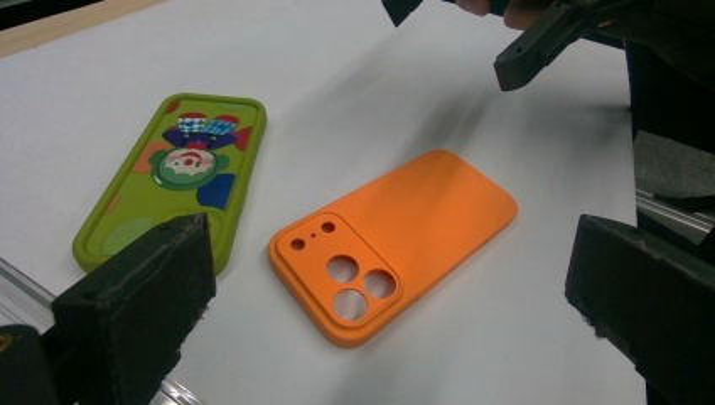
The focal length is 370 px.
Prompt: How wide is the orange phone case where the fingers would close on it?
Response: About 7.5 centimetres.

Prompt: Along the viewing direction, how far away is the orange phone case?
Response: About 20.6 centimetres.

